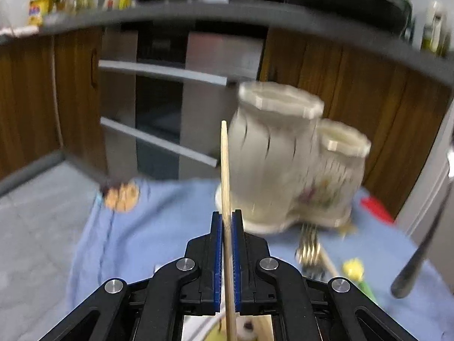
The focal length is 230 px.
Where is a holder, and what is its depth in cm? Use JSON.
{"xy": [276, 158], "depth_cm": 20.0}
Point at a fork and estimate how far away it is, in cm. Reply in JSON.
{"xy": [309, 246], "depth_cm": 24.8}
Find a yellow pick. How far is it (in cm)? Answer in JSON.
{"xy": [354, 268], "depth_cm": 21.5}
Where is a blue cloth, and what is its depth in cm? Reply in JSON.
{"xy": [138, 241], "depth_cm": 21.5}
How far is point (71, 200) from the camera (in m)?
0.903
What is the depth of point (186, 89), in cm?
59.4
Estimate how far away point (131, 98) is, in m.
0.693
